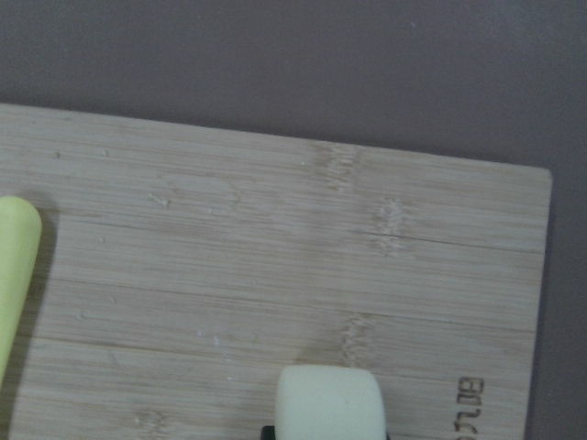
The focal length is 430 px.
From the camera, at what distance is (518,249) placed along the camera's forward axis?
16.9 cm

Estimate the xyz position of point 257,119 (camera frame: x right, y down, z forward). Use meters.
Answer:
(-0.015, -0.043, 0.177)

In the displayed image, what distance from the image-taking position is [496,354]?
0.166 meters

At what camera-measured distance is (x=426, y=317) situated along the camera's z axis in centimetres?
16.5

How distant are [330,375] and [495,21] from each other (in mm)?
162

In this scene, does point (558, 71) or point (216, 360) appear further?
point (558, 71)

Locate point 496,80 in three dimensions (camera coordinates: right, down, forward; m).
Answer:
(0.087, -0.061, 0.182)

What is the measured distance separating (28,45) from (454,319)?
20.5cm

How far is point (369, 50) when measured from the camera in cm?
18.0

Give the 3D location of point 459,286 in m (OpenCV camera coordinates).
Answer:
(0.065, 0.025, 0.167)

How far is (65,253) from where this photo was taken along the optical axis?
0.517ft

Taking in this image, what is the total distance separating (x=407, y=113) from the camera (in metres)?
0.180

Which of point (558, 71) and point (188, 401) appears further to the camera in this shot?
point (558, 71)

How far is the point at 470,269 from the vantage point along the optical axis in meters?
0.167

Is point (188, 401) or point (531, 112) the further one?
point (531, 112)

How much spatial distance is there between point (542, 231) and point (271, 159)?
0.111 m

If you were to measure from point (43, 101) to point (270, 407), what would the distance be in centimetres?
15.2

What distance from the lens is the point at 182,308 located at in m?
0.160

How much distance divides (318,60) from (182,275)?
0.341ft

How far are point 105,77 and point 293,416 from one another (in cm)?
14.9

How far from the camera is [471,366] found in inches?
6.50
